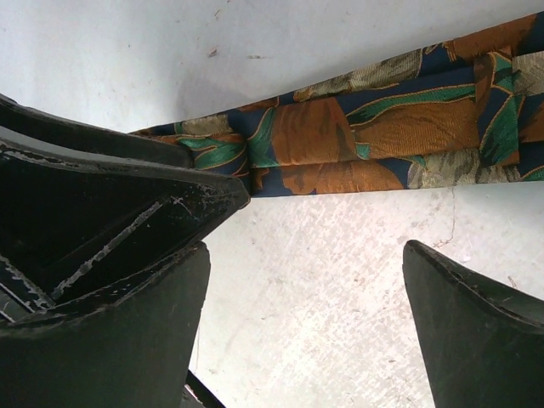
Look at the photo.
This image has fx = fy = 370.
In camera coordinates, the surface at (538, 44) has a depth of 125 mm.
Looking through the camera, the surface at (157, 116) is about 260 mm away.
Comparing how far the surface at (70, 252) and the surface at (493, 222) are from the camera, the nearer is the surface at (70, 252).
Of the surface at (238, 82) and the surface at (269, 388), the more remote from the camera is the surface at (269, 388).
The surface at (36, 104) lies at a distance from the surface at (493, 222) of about 370 mm.
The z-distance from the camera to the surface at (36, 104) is 340 mm.
